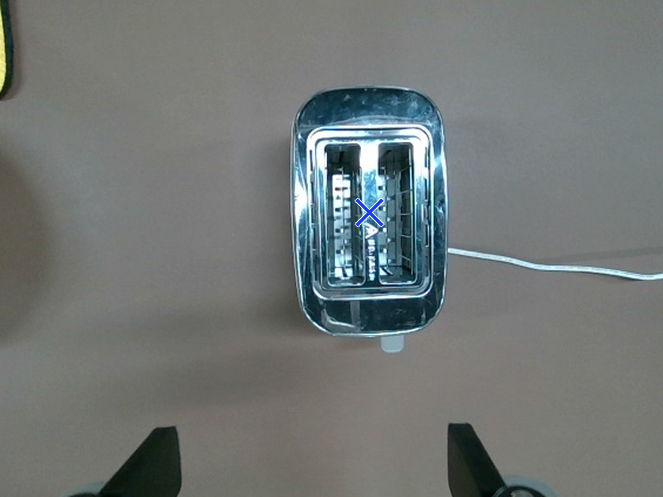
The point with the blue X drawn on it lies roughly 31.4 cm from the fingertips.
